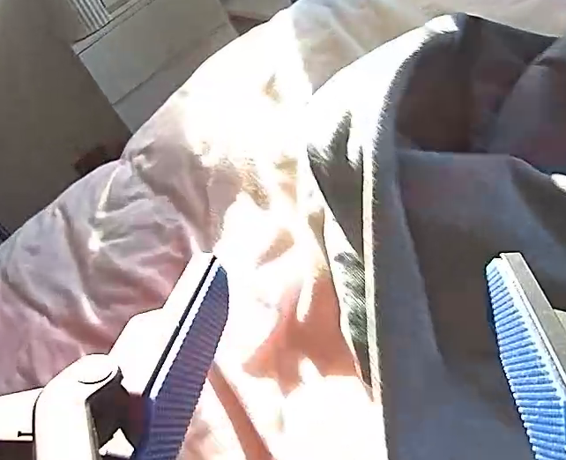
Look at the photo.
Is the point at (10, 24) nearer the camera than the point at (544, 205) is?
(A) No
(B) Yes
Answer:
(A) No
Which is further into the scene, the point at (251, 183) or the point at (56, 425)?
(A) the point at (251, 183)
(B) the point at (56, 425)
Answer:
(A) the point at (251, 183)
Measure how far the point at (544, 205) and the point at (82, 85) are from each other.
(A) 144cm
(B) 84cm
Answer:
(A) 144cm
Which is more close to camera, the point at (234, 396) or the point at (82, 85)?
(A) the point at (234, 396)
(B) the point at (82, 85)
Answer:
(A) the point at (234, 396)
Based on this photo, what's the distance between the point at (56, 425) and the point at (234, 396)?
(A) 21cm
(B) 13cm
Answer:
(A) 21cm
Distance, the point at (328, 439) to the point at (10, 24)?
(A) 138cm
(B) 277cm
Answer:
(A) 138cm
